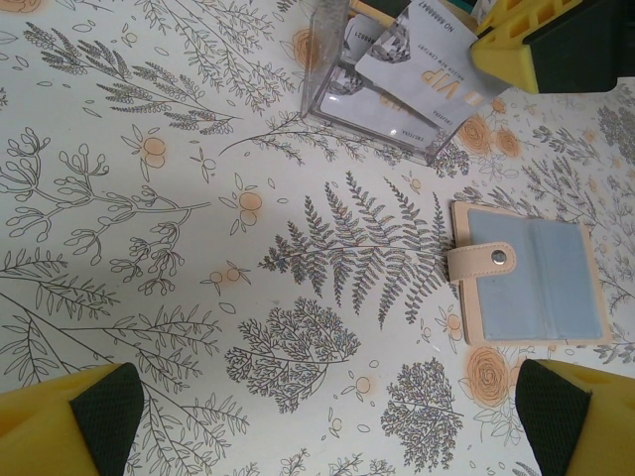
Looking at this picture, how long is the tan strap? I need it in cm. 4.4 cm.
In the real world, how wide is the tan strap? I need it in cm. 1.9 cm.
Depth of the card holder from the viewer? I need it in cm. 29.1 cm.
